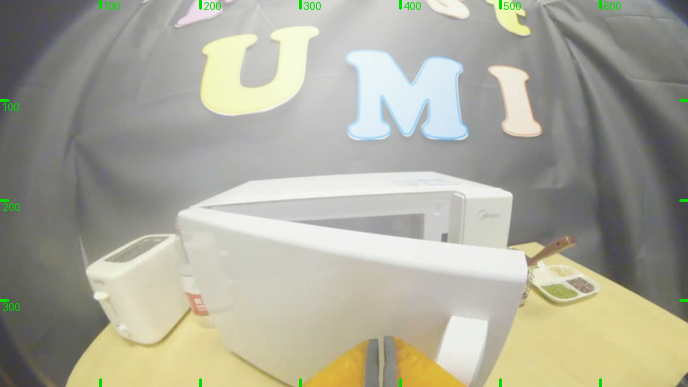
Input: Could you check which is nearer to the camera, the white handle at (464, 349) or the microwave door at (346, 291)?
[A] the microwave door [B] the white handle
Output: [B]
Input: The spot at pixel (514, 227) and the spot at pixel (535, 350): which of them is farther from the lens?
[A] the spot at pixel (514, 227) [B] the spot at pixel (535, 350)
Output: [A]
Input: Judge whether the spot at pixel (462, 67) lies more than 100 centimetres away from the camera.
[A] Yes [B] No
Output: [B]
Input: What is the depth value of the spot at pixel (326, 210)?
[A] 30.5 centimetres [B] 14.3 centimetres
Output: [A]
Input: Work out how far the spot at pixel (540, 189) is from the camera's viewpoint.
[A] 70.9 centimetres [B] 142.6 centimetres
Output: [A]
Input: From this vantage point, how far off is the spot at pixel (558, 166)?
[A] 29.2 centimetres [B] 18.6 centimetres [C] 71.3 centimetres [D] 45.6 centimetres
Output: [C]
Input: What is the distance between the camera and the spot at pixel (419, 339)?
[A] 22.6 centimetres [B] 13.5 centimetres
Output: [B]
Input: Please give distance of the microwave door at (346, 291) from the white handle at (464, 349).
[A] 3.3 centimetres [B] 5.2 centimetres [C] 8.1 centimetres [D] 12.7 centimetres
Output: [C]
